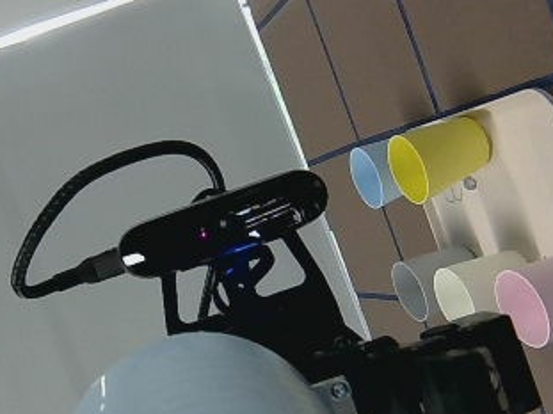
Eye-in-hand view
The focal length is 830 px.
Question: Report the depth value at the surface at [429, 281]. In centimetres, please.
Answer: 102.8 centimetres.

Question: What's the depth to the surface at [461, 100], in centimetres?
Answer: 91.3 centimetres.

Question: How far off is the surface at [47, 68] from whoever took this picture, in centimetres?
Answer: 225.8 centimetres.

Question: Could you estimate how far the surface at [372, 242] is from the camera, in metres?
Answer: 1.285 metres.

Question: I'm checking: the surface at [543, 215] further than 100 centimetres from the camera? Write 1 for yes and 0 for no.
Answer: 0

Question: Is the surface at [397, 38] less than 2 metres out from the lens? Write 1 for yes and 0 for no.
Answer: 1

